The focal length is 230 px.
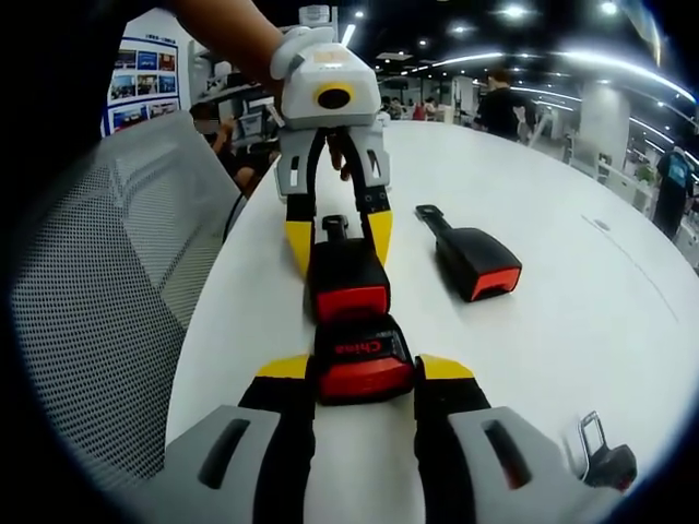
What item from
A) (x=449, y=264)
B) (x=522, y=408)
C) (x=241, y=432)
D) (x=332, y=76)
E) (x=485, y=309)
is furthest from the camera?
(x=449, y=264)

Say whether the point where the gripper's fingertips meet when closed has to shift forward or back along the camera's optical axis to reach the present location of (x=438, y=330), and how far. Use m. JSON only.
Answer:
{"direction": "forward", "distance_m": 0.025}

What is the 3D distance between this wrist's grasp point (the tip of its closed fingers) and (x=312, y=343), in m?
0.040

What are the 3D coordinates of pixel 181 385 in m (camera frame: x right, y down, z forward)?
(-0.124, 0.089, 0.110)

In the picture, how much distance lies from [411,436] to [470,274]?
11.6cm

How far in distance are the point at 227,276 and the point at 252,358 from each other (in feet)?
0.334

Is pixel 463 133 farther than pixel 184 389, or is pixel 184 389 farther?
pixel 463 133

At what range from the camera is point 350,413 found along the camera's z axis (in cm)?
10.8

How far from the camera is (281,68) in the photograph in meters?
0.120

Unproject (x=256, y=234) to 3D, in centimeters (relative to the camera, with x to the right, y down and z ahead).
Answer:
(-12.4, -3.2, 26.5)

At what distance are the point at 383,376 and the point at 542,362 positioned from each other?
12.3 cm

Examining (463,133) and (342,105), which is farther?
(463,133)

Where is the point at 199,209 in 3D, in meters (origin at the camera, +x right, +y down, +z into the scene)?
(-0.207, -0.067, 0.248)

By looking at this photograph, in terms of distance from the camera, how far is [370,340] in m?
0.115

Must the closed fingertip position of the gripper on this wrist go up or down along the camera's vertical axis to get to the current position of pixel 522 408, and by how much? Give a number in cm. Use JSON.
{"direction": "down", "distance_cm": 3.1}

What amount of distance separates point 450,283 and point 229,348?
0.598 feet

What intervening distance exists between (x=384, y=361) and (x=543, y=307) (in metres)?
0.162

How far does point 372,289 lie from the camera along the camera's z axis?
0.140 meters

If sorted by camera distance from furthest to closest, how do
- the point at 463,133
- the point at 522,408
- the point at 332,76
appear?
the point at 463,133
the point at 332,76
the point at 522,408

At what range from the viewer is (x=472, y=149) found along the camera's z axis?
604mm

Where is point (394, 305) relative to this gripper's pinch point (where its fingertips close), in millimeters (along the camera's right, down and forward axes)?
(25, -27, 47)

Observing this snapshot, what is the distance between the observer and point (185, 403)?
0.329 feet

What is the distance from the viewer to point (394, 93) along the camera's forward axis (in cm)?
460.8

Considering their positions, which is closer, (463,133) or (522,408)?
(522,408)

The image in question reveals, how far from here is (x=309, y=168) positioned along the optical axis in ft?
0.594

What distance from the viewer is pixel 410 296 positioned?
0.587 feet

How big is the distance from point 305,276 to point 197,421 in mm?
144
